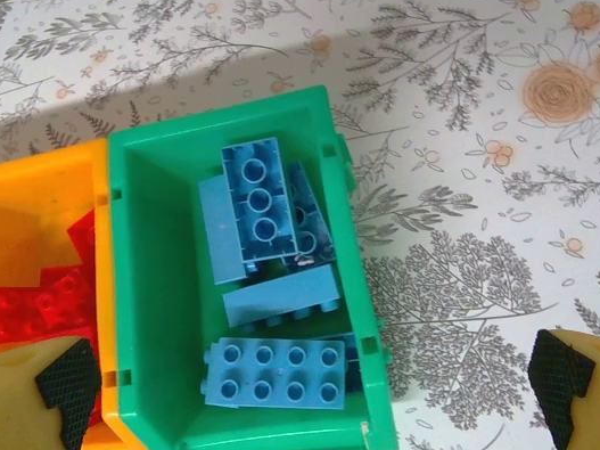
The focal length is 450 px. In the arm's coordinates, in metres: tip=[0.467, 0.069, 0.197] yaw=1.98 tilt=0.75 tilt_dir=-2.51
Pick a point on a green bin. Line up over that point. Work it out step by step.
Green bin: at (225, 117)
Going straight down, the gripper lands at: (361, 334)
Error right in the image ≈ -0.062 m
Error up in the image ≈ 0.104 m
Image right, in the arm's axes = (cos(yaw), sin(yaw)) = (cos(1.98), sin(1.98)) = (-0.398, 0.917)
Image up, in the arm's axes = (-sin(yaw), cos(yaw)) = (-0.917, -0.398)
Move = error right * image right + error up * image up = -0.062 * (-0.398, 0.917) + 0.104 * (-0.917, -0.398) = (-0.071, -0.098) m
New position = tip + move = (0.467, 0.069) + (-0.071, -0.098) = (0.396, -0.029) m
Distance to move = sqrt((-0.071)^2 + (-0.098)^2) = 0.121 m
Lined up already (within 0.02 m)? 0.121 >= 0.02, so no
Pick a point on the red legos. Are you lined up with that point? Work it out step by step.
Red legos: at (38, 307)
Going straight down, the gripper lands at: (361, 334)
Error right in the image ≈ -0.190 m
Error up in the image ≈ 0.015 m
Image right, in the arm's axes = (cos(yaw), sin(yaw)) = (cos(1.98), sin(1.98)) = (-0.398, 0.917)
Image up, in the arm's axes = (-sin(yaw), cos(yaw)) = (-0.917, -0.398)
Move = error right * image right + error up * image up = -0.190 * (-0.398, 0.917) + 0.015 * (-0.917, -0.398) = (0.062, -0.180) m
New position = tip + move = (0.467, 0.069) + (0.062, -0.180) = (0.529, -0.111) m
Distance to move = sqrt(0.062^2 + (-0.180)^2) = 0.190 m
Lined up (within 0.02 m)? 0.190 >= 0.02, so no
